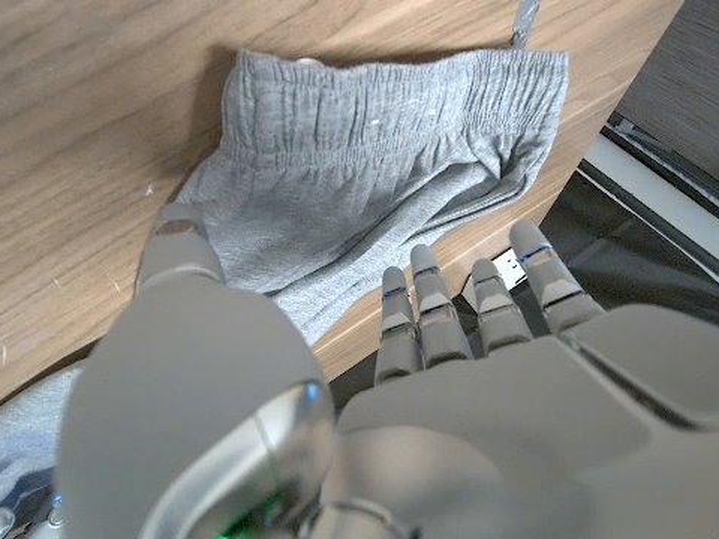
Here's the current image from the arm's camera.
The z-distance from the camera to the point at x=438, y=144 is 20.6 centimeters.
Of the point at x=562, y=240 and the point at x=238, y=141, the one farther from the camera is the point at x=562, y=240.
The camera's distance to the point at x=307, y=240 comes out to 19.1 centimeters.
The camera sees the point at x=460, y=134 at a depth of 22.1 centimeters.
